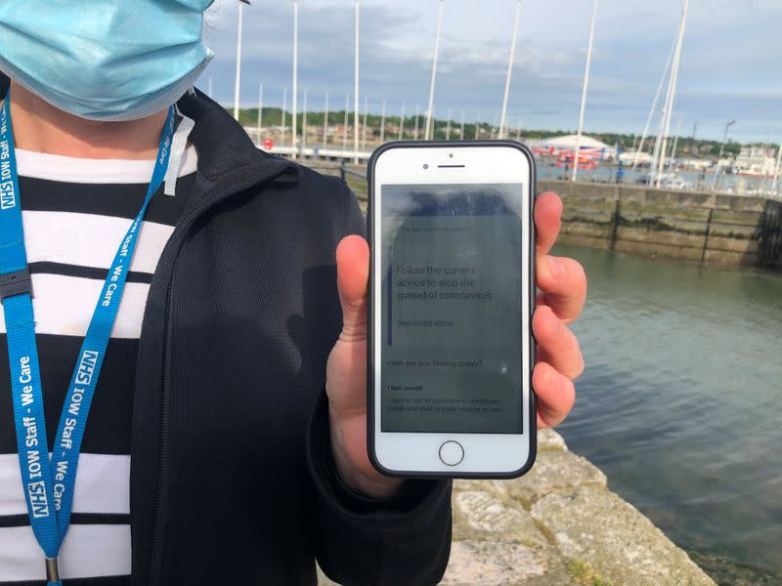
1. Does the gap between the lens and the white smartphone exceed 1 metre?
No.
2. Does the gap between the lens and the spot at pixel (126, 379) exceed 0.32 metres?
Yes.
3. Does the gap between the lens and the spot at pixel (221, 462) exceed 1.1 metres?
No.
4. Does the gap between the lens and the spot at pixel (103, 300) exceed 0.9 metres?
No.
